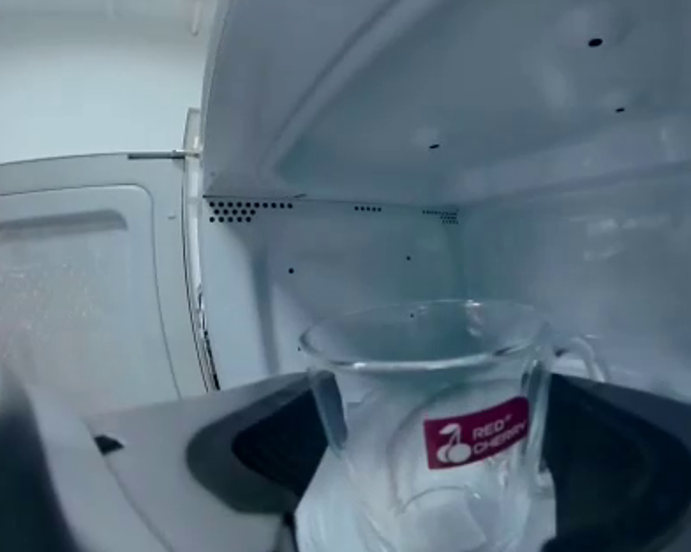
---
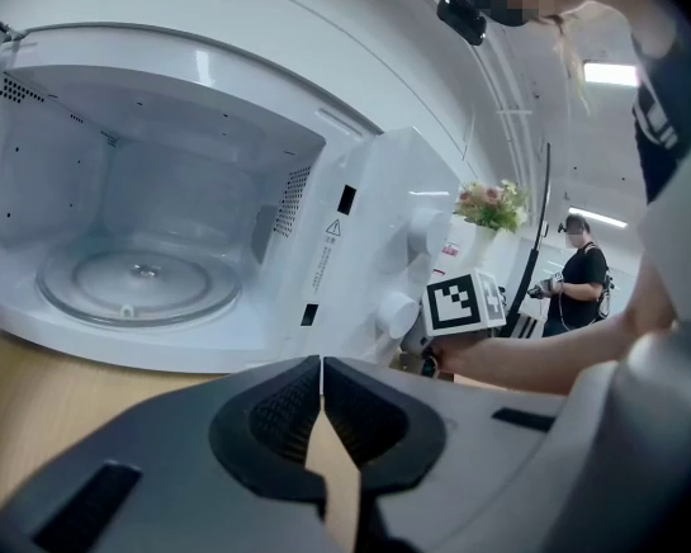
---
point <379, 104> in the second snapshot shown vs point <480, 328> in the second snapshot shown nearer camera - Point <480, 328> in the second snapshot shown
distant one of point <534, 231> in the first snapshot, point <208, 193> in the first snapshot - Point <534, 231> in the first snapshot
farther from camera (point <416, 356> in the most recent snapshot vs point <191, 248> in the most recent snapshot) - Point <191, 248> in the most recent snapshot
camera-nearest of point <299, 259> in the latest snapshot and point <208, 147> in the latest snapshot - Point <299, 259> in the latest snapshot
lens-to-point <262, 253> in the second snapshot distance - 21.2 cm
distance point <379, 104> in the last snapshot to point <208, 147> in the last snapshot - 126.0 cm
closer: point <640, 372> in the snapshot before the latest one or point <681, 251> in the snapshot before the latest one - Point <681, 251> in the snapshot before the latest one
